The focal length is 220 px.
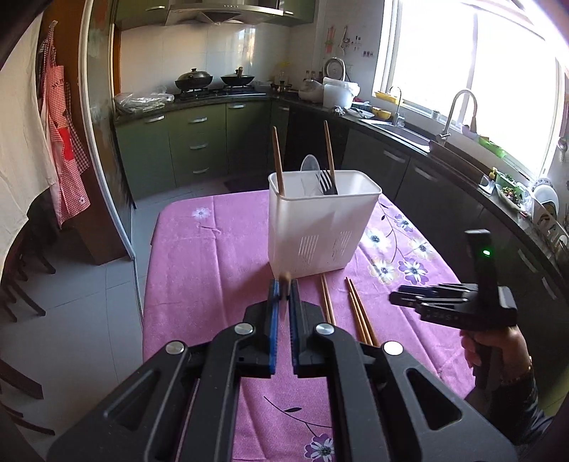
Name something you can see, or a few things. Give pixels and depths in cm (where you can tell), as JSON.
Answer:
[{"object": "white holder", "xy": [322, 227], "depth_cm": 27.3}, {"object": "chopstick", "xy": [285, 281]}]

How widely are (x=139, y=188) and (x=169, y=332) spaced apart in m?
1.666

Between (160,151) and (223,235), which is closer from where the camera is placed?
(223,235)

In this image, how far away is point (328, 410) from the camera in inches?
7.61

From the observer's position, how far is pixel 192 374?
6.3 cm

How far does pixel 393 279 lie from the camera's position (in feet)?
1.157

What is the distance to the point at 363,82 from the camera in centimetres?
136.6

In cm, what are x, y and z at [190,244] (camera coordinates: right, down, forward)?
(-16.9, 2.1, 37.9)

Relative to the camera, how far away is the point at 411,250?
415mm

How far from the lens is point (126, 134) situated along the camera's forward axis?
1149 mm

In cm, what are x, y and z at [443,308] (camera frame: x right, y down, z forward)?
(17.2, 8.0, 17.5)

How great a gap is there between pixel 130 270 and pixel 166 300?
1.135 meters

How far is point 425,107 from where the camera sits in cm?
111.6

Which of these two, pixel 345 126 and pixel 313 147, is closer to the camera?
pixel 345 126

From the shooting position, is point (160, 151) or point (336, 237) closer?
point (336, 237)

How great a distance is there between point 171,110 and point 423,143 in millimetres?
1686

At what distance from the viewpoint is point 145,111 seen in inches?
45.12

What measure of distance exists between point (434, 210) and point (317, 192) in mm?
798
